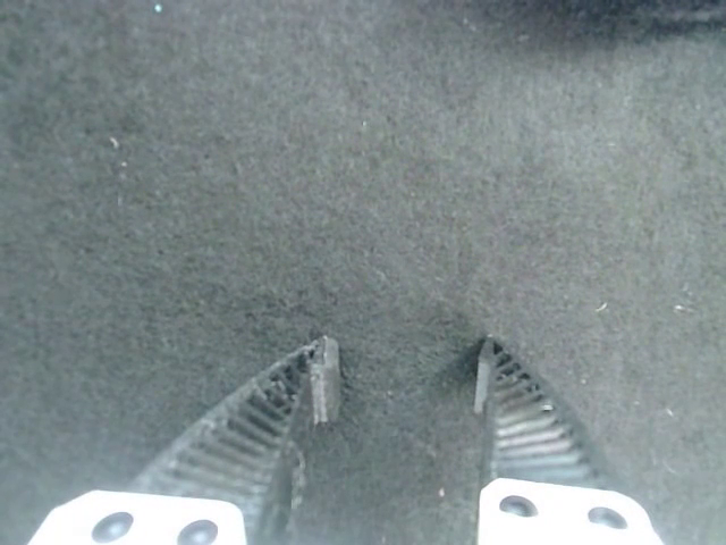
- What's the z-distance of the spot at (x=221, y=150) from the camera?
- It's 0.131 metres away.
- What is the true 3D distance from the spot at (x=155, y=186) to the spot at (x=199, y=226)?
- Approximately 0.015 metres.
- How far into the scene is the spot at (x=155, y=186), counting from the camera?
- The camera is 0.130 metres from the spot at (x=155, y=186).
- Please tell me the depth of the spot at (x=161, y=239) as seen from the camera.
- Somewhere near 0.130 metres.
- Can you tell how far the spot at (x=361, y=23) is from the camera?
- It's 0.131 metres away.
